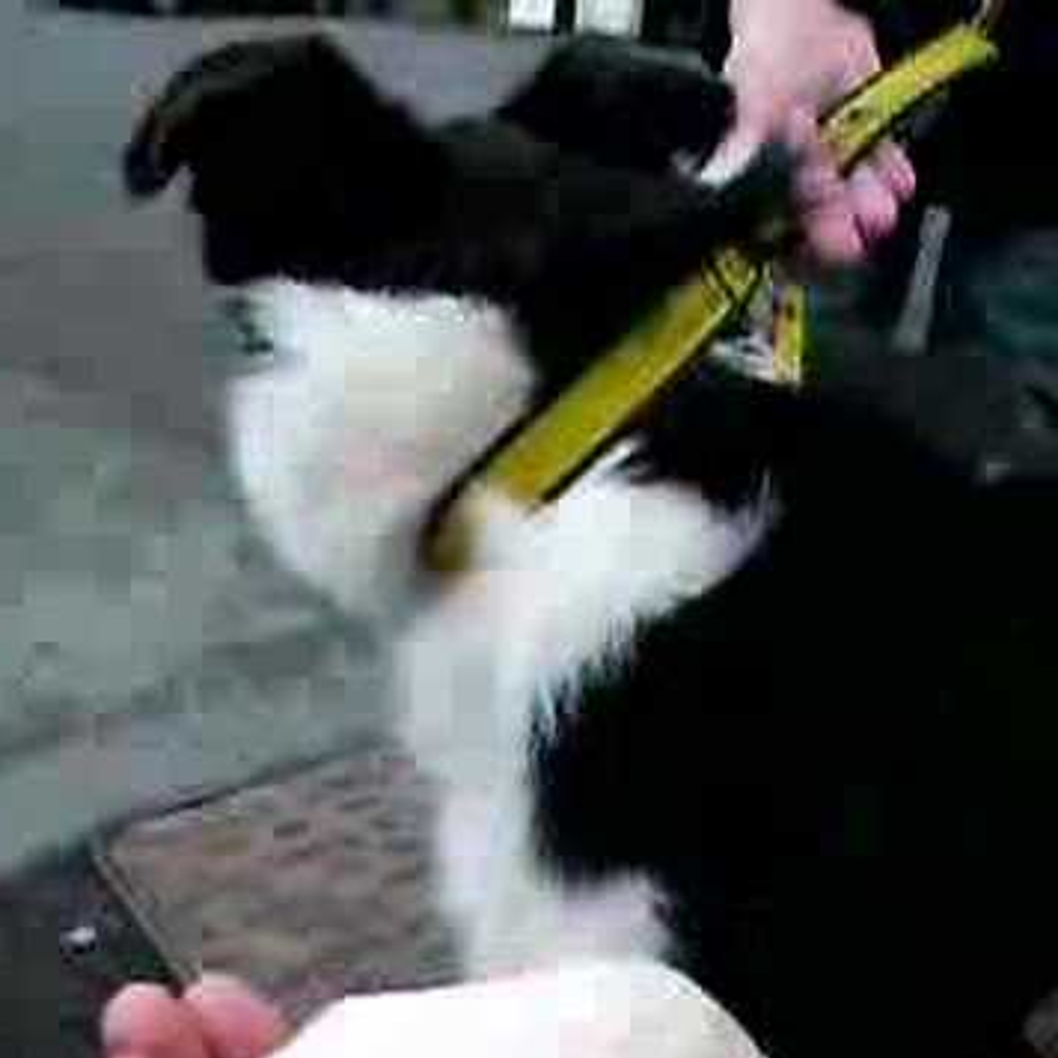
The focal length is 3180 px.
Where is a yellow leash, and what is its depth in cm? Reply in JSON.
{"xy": [690, 319], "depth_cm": 119.8}
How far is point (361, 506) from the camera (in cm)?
125.6
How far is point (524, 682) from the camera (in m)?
1.237
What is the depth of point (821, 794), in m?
1.210
